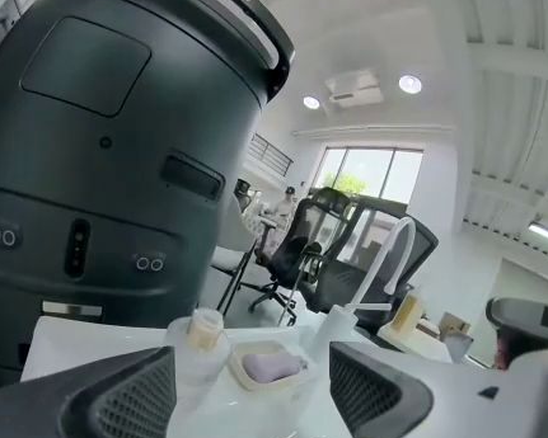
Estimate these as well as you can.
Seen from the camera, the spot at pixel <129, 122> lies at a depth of 201 mm.
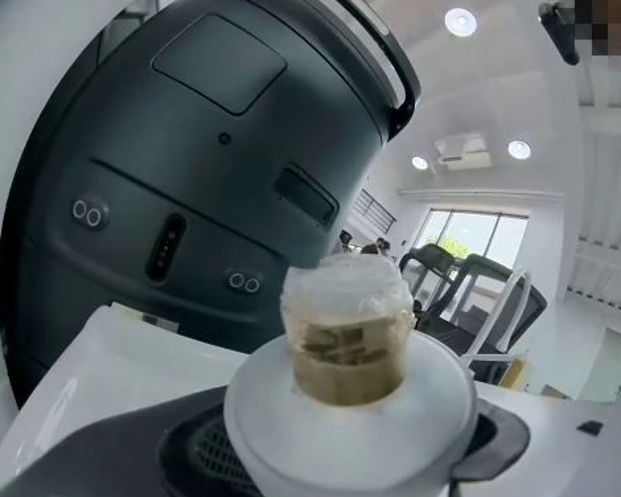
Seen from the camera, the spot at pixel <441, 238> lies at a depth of 5304 mm.
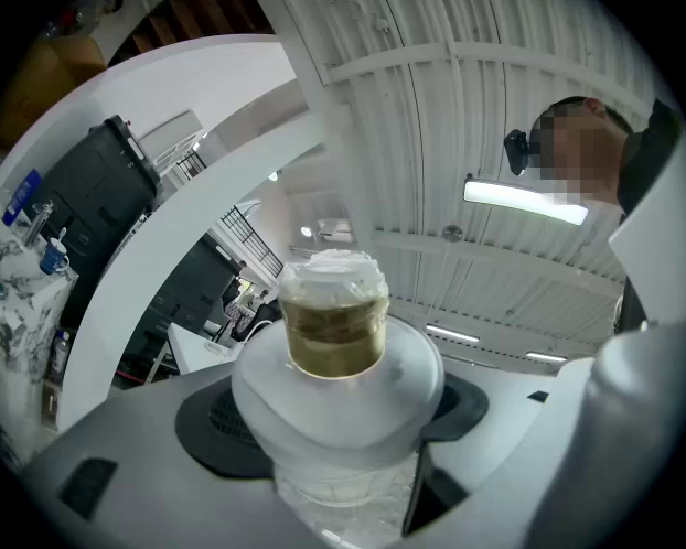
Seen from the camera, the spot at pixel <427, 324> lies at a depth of 3224 mm.
